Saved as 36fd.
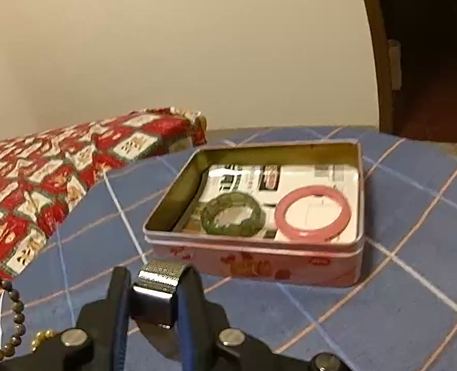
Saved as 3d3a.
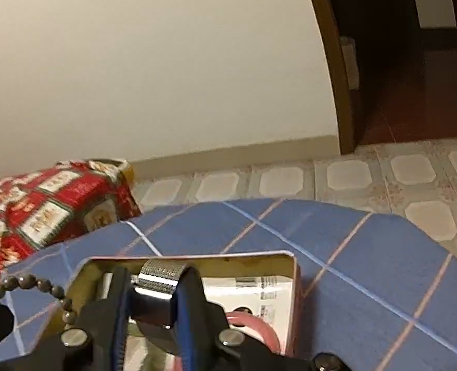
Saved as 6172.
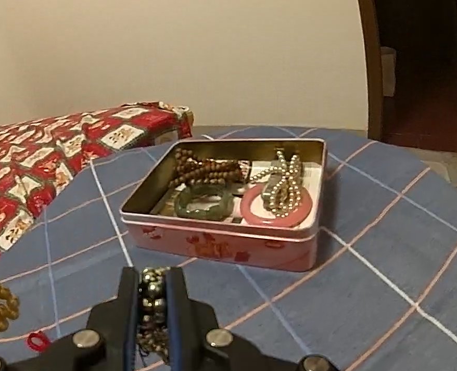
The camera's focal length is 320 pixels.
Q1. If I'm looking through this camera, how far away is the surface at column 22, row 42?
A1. 66.5 inches.

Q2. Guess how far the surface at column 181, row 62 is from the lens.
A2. Close to 60.0 inches.

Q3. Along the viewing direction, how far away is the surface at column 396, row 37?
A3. It's 89.3 inches away.

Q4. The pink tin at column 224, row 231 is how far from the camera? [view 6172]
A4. 10.8 inches, roughly.

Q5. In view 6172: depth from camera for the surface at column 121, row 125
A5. Estimated at 25.6 inches.

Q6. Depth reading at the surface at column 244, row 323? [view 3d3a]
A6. About 9.1 inches from the camera.

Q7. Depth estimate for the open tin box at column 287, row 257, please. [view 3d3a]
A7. It's roughly 9.0 inches from the lens.

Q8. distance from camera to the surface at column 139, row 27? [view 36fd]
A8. The camera is 56.2 inches from the surface at column 139, row 27.

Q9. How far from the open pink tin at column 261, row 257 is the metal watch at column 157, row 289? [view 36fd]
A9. 6.1 inches

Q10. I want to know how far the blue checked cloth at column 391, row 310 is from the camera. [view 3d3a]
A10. The camera is 7.9 inches from the blue checked cloth at column 391, row 310.

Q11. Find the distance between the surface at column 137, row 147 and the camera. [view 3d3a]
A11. Roughly 61.7 inches from the viewpoint.

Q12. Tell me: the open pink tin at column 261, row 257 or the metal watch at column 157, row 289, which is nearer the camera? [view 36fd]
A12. The metal watch is nearer.

